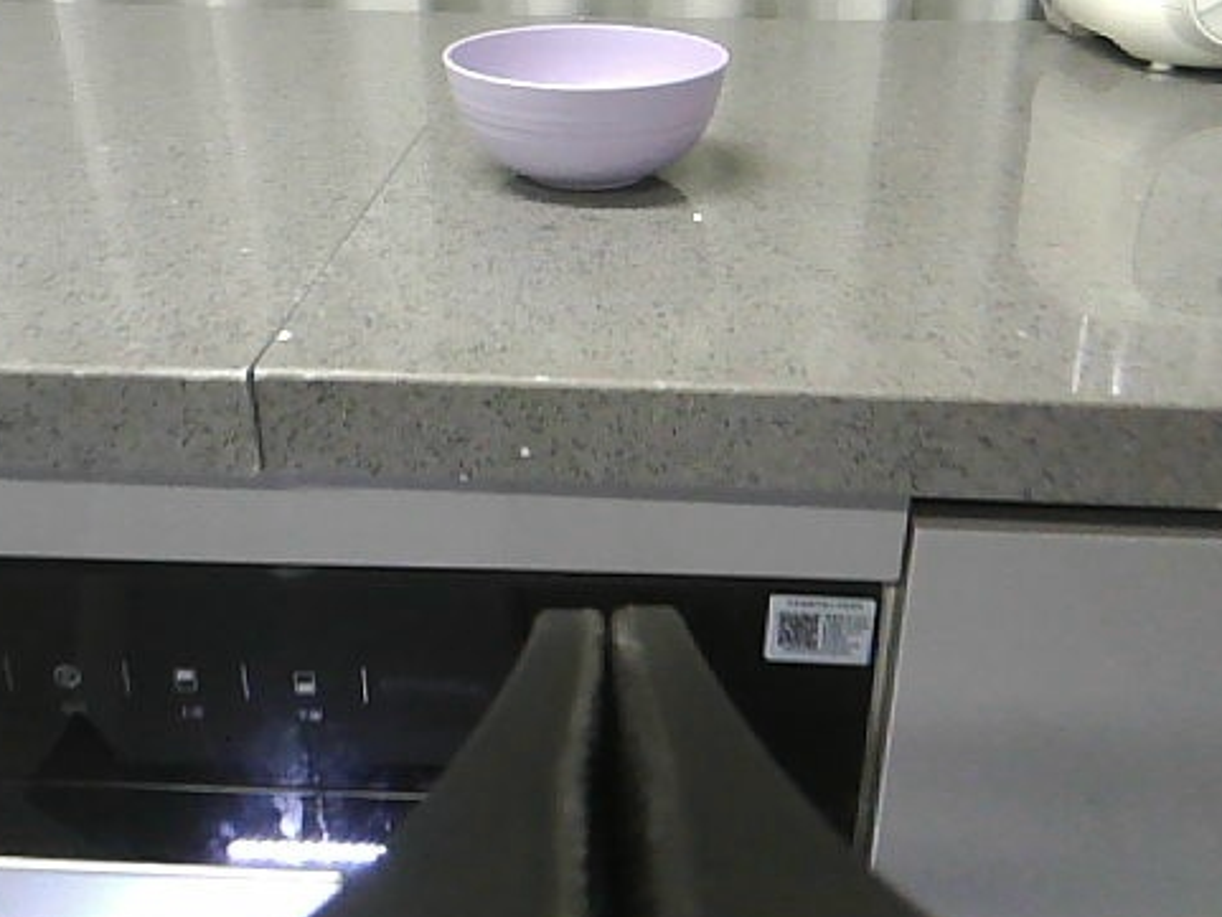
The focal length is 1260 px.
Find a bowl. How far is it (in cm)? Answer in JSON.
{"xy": [580, 107], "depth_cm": 52.8}
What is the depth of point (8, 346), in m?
0.428
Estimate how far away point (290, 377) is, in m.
0.414
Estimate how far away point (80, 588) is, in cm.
47.5
